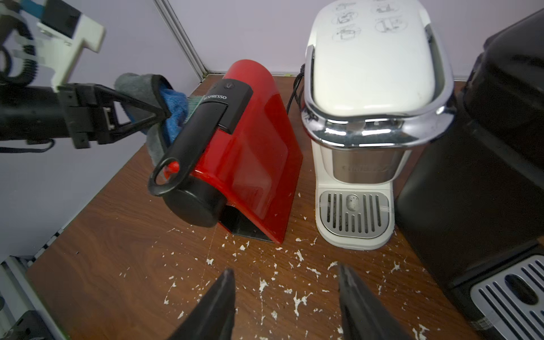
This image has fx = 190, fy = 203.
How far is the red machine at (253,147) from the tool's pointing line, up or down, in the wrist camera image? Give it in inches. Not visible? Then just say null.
0.2 up
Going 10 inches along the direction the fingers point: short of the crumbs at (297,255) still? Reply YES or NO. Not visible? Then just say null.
NO.
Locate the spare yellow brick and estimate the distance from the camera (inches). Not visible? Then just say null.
null
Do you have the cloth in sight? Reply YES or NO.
YES.
